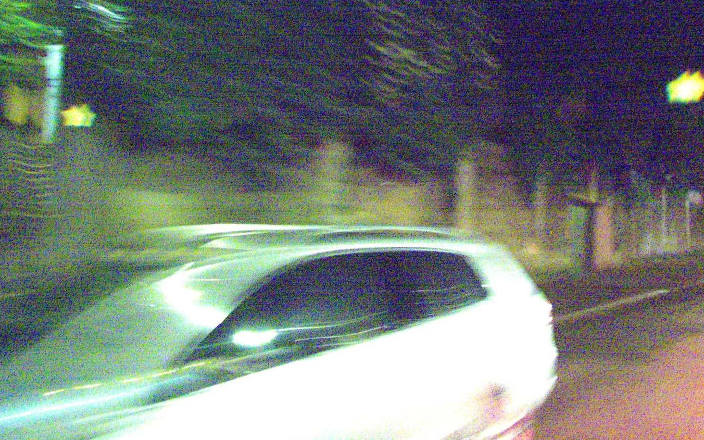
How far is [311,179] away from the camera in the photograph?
721cm

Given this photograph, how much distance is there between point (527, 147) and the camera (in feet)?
37.7

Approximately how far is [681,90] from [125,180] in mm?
16982

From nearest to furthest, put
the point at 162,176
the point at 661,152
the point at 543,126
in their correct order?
the point at 162,176
the point at 543,126
the point at 661,152

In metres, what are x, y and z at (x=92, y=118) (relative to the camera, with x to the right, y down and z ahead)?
(-2.87, -1.09, 5.15)

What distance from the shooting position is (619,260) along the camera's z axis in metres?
15.8

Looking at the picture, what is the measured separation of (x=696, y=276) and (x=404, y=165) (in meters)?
11.2

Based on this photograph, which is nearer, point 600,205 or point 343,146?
point 343,146

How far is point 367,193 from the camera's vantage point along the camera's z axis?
26.3ft

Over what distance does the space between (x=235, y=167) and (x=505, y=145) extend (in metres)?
7.31

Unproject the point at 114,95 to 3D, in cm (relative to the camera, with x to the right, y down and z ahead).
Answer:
(-274, -137, 537)

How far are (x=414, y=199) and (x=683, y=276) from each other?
10286 millimetres

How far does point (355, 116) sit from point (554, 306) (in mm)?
4815

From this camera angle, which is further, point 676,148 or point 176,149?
point 676,148

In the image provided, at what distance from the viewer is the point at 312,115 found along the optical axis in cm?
637

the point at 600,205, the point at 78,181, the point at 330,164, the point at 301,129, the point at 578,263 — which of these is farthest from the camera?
the point at 600,205

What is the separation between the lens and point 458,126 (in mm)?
8364

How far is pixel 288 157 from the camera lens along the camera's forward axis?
695 cm

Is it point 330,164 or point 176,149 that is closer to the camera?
point 176,149

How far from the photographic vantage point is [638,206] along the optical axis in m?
17.3

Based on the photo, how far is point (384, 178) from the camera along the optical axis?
832cm

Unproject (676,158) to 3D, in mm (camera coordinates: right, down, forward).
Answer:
(12497, -2267, 19038)

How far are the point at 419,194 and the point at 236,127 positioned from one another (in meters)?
4.00
